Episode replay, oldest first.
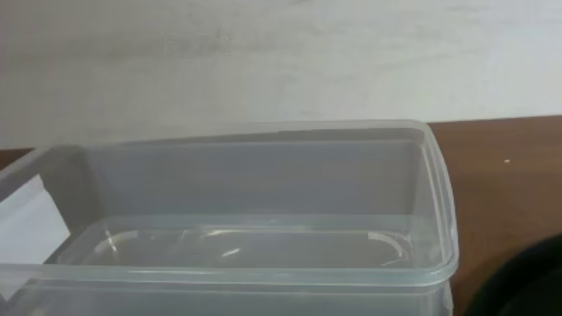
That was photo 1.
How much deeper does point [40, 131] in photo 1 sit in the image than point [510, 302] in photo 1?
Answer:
About 387 mm further away.
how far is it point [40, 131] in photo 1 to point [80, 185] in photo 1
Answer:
They're about 315 mm apart.
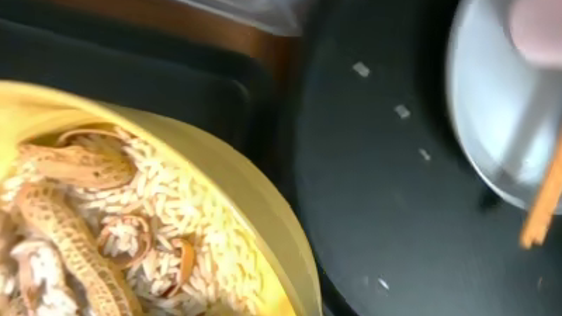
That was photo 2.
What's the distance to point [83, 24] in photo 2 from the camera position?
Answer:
About 249 mm.
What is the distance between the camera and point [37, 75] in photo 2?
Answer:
I'd estimate 247 mm.
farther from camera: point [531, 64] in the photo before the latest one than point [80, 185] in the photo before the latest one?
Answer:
Yes.
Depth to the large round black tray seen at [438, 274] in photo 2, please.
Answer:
About 308 mm.
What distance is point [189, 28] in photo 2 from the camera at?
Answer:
I'd say 261 mm.
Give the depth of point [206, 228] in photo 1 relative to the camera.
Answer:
445 mm, roughly.
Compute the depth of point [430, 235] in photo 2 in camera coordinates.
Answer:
304 mm or so.
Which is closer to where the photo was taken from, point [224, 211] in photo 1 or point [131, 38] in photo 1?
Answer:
Point [224, 211] in photo 1 is in front.
